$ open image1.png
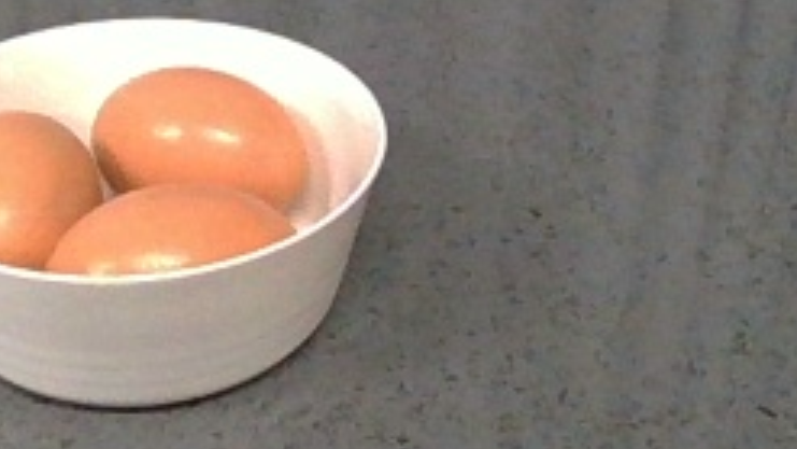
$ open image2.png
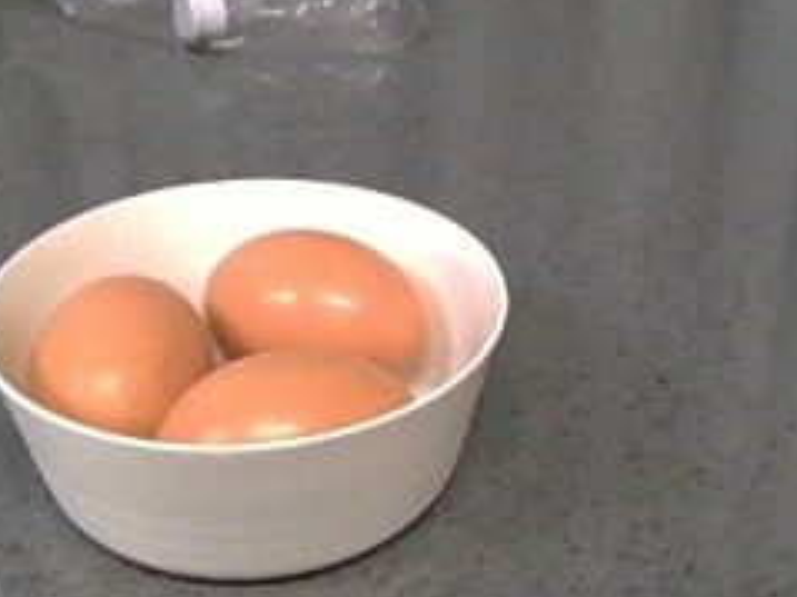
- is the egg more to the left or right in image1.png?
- Left
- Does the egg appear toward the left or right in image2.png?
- Left
